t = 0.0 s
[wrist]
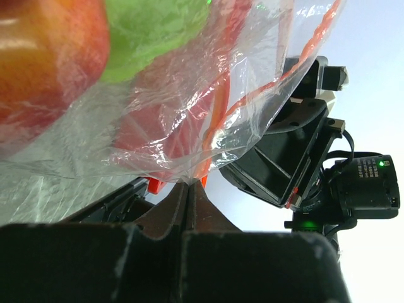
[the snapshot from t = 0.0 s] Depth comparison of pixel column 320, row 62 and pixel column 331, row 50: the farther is pixel column 331, row 50.
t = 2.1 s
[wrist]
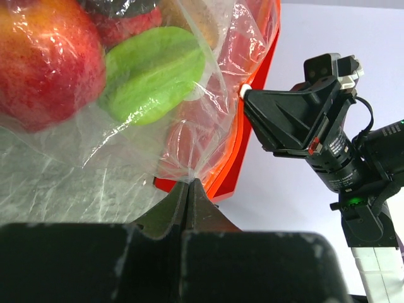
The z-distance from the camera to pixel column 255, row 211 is 788 millimeters.
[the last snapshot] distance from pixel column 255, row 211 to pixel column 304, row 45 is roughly 549 millimeters
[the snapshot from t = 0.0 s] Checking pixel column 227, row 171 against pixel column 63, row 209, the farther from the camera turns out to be pixel column 63, row 209.
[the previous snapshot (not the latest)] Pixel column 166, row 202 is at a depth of 101 millimeters.
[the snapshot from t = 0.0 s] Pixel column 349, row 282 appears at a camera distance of 752 millimeters.
